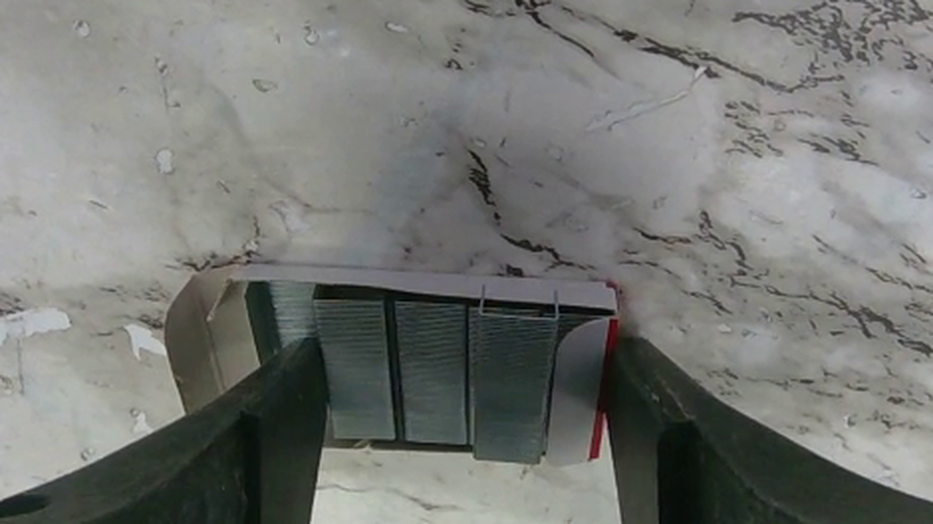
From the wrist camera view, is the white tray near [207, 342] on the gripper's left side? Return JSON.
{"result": true}

